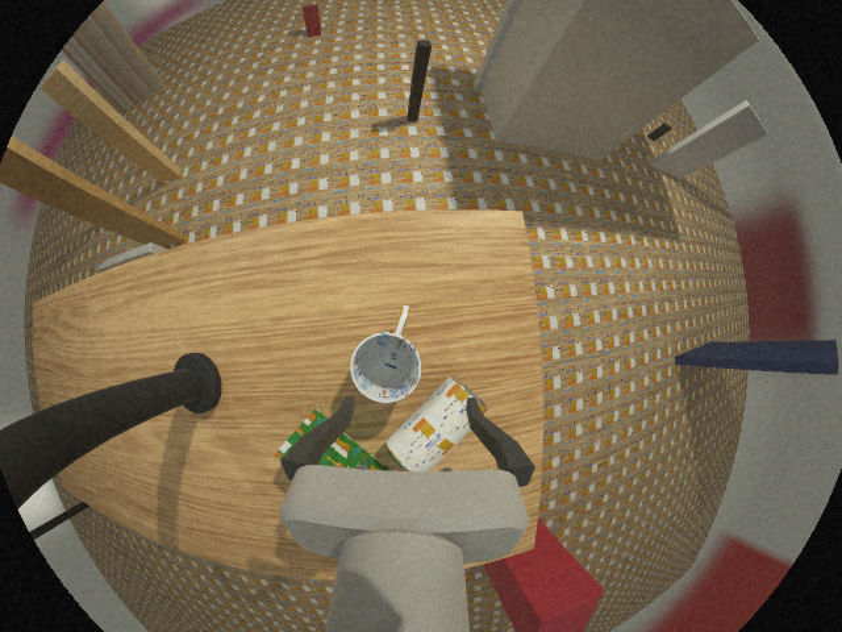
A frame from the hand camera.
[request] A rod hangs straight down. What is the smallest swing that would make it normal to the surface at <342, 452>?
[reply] About 90 deg
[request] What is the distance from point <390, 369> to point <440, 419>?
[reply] About 9.5 cm
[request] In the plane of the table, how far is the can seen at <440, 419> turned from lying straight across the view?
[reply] About 46 deg
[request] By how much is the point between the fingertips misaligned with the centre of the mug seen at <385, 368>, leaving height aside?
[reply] About 1.8 cm
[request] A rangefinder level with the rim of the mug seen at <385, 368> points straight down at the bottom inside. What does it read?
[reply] About 6.8 cm
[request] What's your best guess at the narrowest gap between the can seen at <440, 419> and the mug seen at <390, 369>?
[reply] About 3.0 cm
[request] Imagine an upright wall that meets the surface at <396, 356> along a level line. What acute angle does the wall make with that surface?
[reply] About 90 deg
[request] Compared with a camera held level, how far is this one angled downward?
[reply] About 83 deg
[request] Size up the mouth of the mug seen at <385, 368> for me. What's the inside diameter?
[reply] About 7.0 cm
